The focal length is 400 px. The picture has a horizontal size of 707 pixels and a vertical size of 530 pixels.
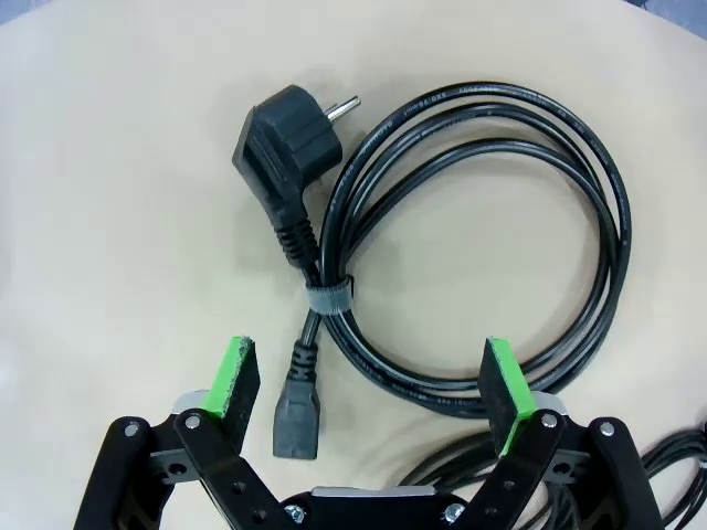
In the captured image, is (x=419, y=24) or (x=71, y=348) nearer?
(x=419, y=24)

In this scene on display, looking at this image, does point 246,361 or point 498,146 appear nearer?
point 246,361

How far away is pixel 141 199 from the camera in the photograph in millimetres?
170

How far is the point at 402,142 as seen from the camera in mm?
151

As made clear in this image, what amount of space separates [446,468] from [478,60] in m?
0.208

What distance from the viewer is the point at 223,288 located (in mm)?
182

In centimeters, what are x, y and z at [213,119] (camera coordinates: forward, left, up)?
(16.1, 6.3, 6.9)

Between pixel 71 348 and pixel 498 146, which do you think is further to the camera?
pixel 71 348

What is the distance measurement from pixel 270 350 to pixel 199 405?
0.087 metres

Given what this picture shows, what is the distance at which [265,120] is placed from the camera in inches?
5.12

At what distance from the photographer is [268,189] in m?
0.142

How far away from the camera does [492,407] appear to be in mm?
122

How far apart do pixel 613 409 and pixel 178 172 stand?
0.281 metres

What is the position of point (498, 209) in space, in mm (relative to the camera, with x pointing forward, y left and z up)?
(174, -66, 30)

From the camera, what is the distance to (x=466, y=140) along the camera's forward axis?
165mm

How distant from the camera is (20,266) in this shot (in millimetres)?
177

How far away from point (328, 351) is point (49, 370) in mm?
182

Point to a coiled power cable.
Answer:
(333, 299)
